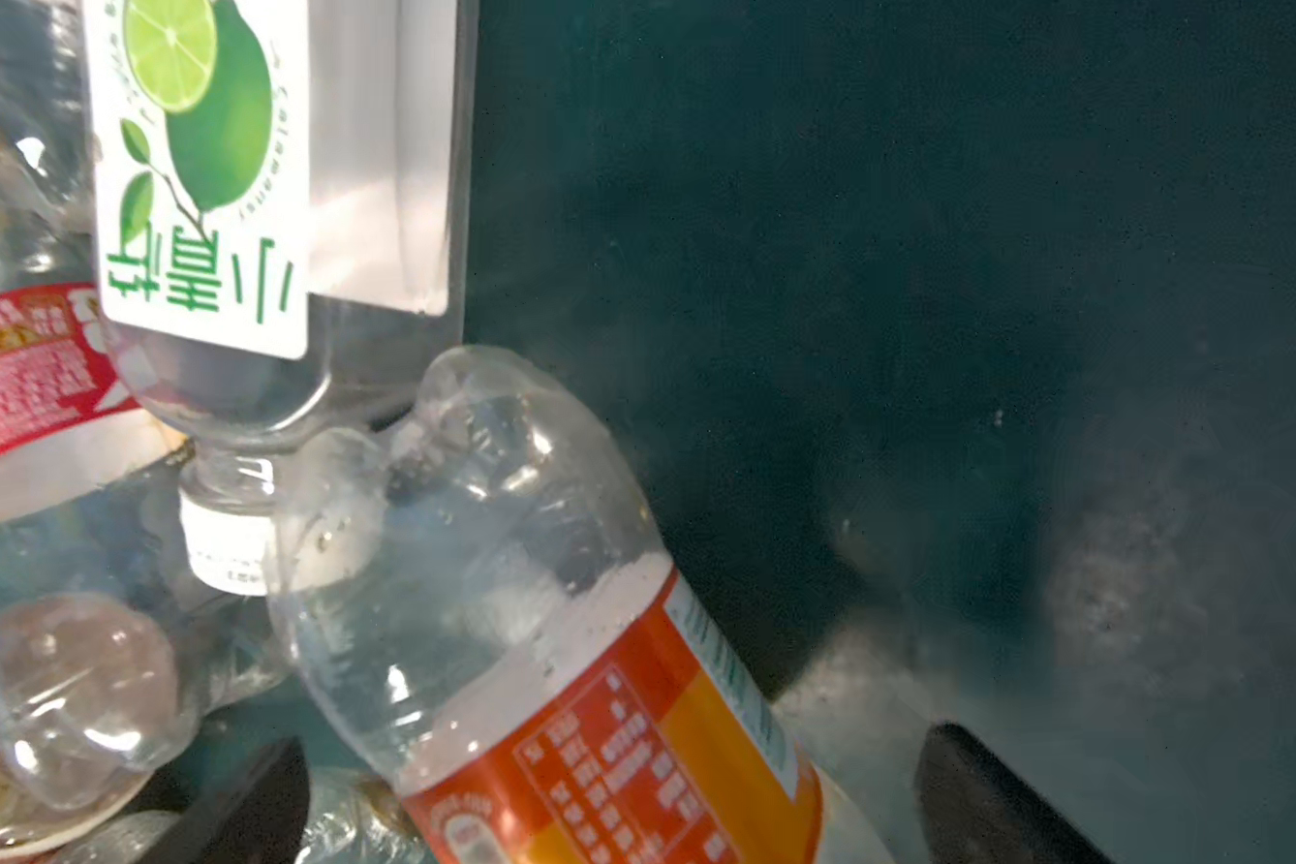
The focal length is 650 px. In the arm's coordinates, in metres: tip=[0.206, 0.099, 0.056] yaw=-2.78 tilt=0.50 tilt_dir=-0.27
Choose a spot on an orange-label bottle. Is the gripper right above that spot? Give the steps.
Orange-label bottle: pixel (614, 797)
Where the gripper would land: (582, 769)
Offset right in the picture ~ 0.008 m
Offset up in the picture ~ 0.003 m
Picture right, in the arm's axes = (cos(yaw), sin(yaw)) = (cos(-2.78), sin(-2.78)) = (-0.935, -0.354)
Picture up, in the arm's axes = (-sin(yaw), cos(yaw)) = (0.354, -0.935)
Move = offset right * picture right + offset up * picture up = 0.008 * (-0.935, -0.354) + 0.003 * (0.354, -0.935) = (-0.006, -0.006) m
New position = tip + move = (0.206, 0.099) + (-0.006, -0.006) = (0.200, 0.093) m
Length of the move = sqrt((-0.006)**2 + (-0.006)**2) = 0.008 m
Lined up (within 0.02 m)? 0.008 < 0.02, so yes
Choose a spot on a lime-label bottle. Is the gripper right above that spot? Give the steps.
Lime-label bottle: pixel (206, 111)
Where the gripper would land: (582, 769)
Offset right in the picture ~ -0.067 m
Offset up in the picture ~ 0.091 m
Picture right, in the arm's axes = (cos(yaw), sin(yaw)) = (cos(-2.78), sin(-2.78)) = (-0.935, -0.354)
Picture up, in the arm's axes = (-sin(yaw), cos(yaw)) = (0.354, -0.935)
Move = offset right * picture right + offset up * picture up = -0.067 * (-0.935, -0.354) + 0.091 * (0.354, -0.935) = (0.095, -0.061) m
New position = tip + move = (0.206, 0.099) + (0.095, -0.061) = (0.301, 0.038) m
Length of the move = sqrt(0.095**2 + (-0.061)**2) = 0.113 m
Lined up (within 0.02 m)? 0.113 >= 0.02, so no
